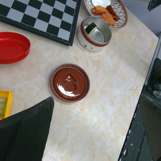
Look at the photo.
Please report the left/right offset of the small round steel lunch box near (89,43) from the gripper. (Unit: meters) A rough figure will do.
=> About 0.03 meters to the left, I think.
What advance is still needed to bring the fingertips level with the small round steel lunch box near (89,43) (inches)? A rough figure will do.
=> 13 inches ahead.
